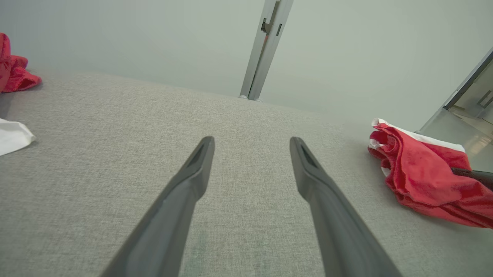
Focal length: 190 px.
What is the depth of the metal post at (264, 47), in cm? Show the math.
Physical size ≈ 7.7 cm
Edge pixels: (253, 44), (275, 51)
Size in the image = √((275 − 253)² + (51 − 44)²) = 23 px
Distance from the camera = focal length × physical size ÷ size in the image = 190 × 7.7 ÷ 23 = 63.6 cm
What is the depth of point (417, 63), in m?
0.740
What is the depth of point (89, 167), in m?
0.168
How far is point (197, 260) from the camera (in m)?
0.137
